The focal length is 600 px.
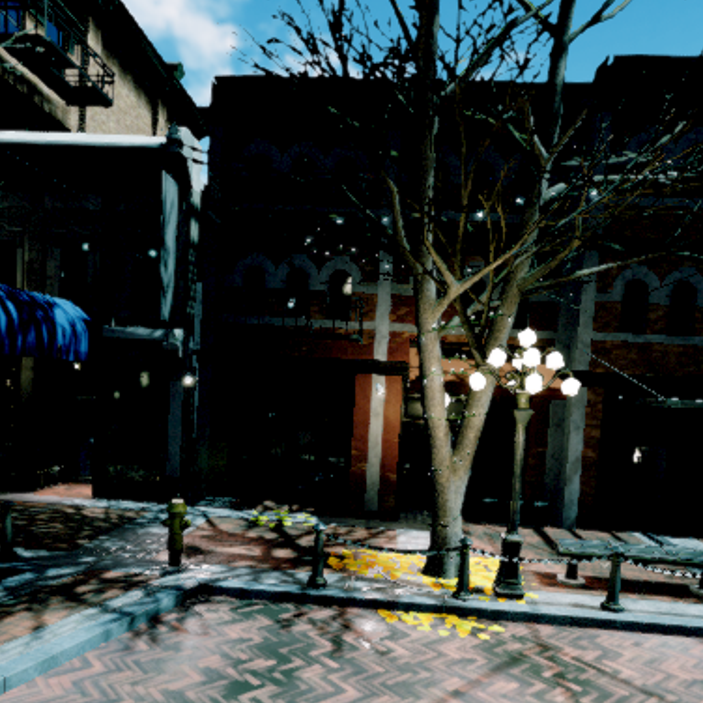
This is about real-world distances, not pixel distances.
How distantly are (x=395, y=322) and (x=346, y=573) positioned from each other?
6468 millimetres

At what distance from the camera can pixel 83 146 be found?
12.7m

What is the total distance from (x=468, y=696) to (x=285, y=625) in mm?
2431

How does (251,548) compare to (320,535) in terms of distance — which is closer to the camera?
(320,535)

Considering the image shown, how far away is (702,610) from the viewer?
784cm

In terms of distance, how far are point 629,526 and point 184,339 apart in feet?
35.7

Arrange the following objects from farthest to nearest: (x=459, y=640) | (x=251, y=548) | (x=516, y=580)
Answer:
1. (x=251, y=548)
2. (x=516, y=580)
3. (x=459, y=640)

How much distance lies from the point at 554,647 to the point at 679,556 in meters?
3.12

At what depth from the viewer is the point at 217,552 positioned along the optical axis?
9380 mm

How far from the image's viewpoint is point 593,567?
972cm

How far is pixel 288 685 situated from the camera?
5483 mm

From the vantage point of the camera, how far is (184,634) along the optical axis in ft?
21.3

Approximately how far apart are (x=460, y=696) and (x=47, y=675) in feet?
13.1

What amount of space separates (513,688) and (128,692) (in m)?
3.73

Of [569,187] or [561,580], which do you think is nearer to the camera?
[569,187]

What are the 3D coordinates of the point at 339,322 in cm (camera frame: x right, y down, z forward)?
(-27, -56, 1372)

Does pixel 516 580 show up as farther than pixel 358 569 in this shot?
No

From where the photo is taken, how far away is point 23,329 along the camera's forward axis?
33.1 feet

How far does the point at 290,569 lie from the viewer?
28.6 ft

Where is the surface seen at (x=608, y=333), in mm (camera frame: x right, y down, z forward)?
(5456, -293, 12788)

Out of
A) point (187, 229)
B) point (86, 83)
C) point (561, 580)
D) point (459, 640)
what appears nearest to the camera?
point (459, 640)

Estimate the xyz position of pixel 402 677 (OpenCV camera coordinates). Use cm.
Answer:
(53, 336, 575)

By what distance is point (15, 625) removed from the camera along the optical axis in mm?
6248
